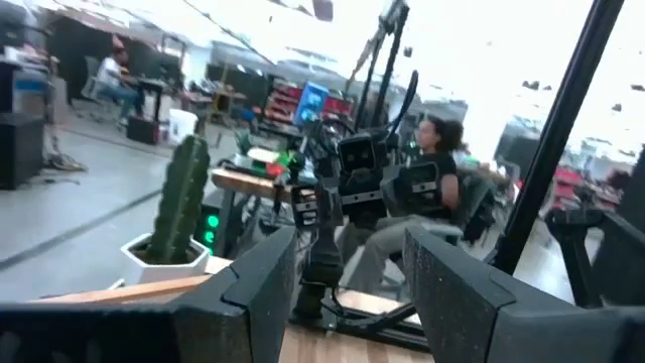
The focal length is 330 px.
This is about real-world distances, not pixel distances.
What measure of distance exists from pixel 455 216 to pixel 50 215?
10.335 feet

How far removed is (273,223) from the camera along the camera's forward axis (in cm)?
287.5

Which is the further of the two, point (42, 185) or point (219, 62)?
point (219, 62)

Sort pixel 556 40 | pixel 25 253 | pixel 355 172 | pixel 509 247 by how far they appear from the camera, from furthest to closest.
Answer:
pixel 556 40, pixel 25 253, pixel 509 247, pixel 355 172

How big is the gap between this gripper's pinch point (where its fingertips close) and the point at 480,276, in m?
0.046

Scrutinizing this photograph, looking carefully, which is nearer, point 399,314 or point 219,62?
point 399,314

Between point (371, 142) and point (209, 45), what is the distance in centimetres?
533.8

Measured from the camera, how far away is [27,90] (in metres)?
3.605

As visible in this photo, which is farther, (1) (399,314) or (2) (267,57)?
(2) (267,57)

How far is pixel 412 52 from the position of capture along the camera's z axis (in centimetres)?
475.8

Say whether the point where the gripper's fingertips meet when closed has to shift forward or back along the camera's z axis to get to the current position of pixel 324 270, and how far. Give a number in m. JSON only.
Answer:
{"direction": "forward", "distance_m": 0.562}

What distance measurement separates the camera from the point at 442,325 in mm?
79

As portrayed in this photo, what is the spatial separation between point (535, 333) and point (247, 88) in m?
5.408

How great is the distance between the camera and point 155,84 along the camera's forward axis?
512.2 cm

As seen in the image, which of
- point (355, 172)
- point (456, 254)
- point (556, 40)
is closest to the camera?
point (456, 254)

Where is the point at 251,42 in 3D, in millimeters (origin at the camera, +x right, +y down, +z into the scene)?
(-1116, -2155, 4957)

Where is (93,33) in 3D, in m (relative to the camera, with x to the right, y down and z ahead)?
(-3.396, -2.206, 4.733)

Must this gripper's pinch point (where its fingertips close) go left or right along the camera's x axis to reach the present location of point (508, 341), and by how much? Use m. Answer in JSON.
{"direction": "right", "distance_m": 0.022}

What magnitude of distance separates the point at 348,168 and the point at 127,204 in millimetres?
3369

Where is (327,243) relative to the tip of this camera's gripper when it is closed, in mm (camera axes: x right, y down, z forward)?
(-5, 107, 585)

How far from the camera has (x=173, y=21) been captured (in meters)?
4.924

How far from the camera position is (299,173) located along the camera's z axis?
2.032 m

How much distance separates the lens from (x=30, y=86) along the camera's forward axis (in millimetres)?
3640

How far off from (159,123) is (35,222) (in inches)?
120.74

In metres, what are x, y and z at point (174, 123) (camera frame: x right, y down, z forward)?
(-2.413, -0.977, 5.234)

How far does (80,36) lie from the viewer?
15.176 ft

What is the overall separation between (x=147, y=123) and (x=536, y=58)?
5.967 m
